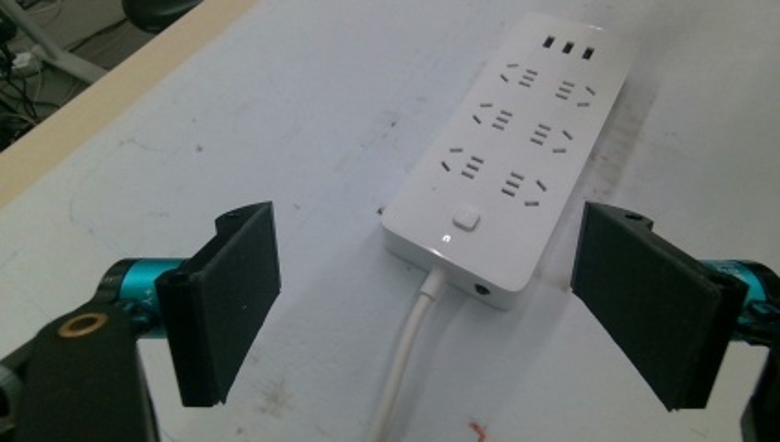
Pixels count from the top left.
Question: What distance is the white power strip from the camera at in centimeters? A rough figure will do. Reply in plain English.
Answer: Roughly 22 centimeters.

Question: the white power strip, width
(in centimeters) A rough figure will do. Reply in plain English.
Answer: 8 centimeters

